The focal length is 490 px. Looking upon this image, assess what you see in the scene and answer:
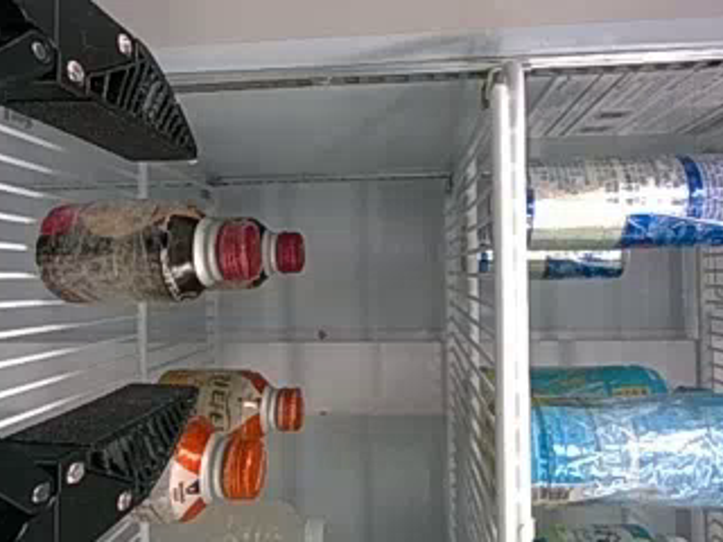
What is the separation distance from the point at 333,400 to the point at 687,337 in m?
0.411

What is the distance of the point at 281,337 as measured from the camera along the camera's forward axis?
1.959ft

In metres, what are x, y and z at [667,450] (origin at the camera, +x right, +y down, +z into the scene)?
(0.175, 0.103, 0.276)

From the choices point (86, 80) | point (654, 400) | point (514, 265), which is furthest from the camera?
point (654, 400)

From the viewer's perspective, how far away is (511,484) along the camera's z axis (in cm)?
22.5

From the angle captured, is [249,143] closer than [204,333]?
Yes

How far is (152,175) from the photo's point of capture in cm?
46.1

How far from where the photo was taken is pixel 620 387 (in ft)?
1.291

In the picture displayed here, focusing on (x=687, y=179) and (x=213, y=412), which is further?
(x=213, y=412)

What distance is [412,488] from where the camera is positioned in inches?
22.61

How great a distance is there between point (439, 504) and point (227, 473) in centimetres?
35.0

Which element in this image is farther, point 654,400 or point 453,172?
point 453,172

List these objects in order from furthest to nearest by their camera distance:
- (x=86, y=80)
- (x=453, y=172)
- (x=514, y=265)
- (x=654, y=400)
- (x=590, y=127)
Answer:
(x=453, y=172) > (x=590, y=127) > (x=654, y=400) > (x=514, y=265) > (x=86, y=80)

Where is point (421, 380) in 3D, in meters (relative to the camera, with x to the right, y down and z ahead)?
(0.069, 0.127, 0.567)

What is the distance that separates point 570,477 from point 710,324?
0.374 metres

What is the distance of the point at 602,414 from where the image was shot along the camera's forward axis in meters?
0.284

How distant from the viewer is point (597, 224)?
0.259m

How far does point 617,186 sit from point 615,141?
0.619 ft

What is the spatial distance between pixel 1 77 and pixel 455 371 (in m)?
0.477

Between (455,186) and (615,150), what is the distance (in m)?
0.155

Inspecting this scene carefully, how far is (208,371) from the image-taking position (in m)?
0.445

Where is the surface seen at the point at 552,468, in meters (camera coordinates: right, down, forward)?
(0.106, 0.110, 0.271)

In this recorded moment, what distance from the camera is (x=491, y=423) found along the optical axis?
0.289 m
